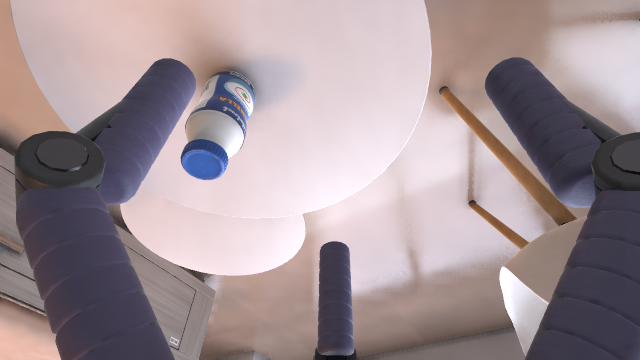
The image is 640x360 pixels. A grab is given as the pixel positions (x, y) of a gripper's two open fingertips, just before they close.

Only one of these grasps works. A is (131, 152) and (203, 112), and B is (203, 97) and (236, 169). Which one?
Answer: B

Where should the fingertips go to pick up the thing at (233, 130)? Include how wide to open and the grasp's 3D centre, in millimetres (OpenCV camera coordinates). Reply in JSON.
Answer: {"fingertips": [[166, 141], [257, 129]], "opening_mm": 75, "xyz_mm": [-85, -35, 282]}

